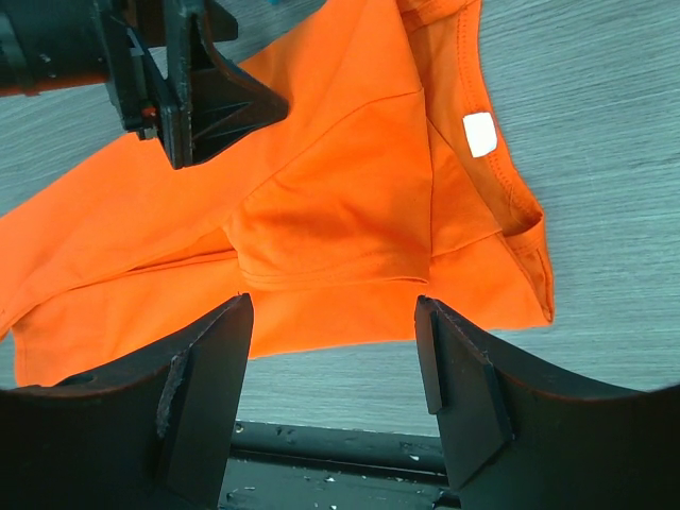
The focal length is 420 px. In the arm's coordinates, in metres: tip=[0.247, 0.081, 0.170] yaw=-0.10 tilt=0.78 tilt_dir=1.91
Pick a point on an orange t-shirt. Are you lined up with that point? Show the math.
Orange t-shirt: pixel (353, 207)
Spot straight below the gripper: (414, 249)
Gap right in the picture ≈ -0.047 m
Gap up in the picture ≈ 0.024 m
Picture right, in the arm's axes = (cos(yaw), sin(yaw)) = (cos(-0.10), sin(-0.10)) = (0.995, -0.100)
Picture up, in the arm's axes = (-sin(yaw), cos(yaw)) = (0.100, 0.995)
Move = gap right × picture right + gap up × picture up = -0.047 × (0.995, -0.100) + 0.024 × (0.100, 0.995) = (-0.044, 0.029) m
New position = tip + move = (0.247, 0.081) + (-0.044, 0.029) = (0.203, 0.110) m
Length of the move = √((-0.044)² + 0.029²) = 0.053 m
Lined up (within 0.02 m)? 0.053 ≥ 0.02, so no
